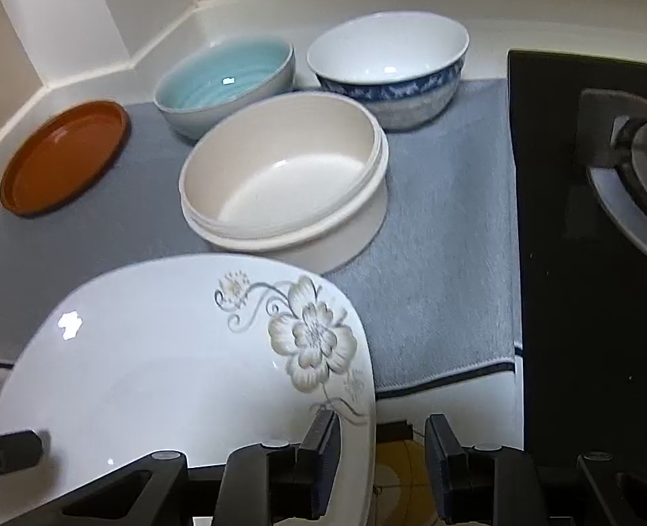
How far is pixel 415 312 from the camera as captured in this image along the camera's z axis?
247mm

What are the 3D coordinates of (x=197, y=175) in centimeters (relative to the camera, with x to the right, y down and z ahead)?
(-7.7, -5.4, 29.6)

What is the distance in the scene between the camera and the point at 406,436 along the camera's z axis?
203 mm

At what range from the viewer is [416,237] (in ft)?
0.921

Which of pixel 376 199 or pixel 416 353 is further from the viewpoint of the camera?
pixel 376 199

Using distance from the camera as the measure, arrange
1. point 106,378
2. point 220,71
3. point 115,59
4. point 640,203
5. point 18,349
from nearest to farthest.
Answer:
point 106,378
point 640,203
point 18,349
point 220,71
point 115,59

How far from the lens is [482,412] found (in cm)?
18.6

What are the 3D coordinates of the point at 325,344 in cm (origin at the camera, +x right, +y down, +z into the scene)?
(0.1, 3.0, 18.6)

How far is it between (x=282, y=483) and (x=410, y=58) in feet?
1.160

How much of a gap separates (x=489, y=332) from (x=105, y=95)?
0.476 meters

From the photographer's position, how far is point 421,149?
0.334m

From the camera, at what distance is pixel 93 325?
0.226 m

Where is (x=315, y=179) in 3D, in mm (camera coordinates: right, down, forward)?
(-6, -55, 330)

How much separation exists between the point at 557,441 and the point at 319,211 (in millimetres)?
157

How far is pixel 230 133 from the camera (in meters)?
0.313

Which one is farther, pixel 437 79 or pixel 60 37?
pixel 60 37

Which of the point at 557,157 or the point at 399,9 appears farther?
the point at 399,9

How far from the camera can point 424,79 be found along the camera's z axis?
0.993 ft

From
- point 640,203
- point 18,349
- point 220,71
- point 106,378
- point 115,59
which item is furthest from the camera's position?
point 115,59

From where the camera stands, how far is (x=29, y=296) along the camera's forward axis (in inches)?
13.23

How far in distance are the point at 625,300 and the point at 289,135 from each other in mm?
231

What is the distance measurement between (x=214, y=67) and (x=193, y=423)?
32.9 cm

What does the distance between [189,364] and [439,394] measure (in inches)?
4.40
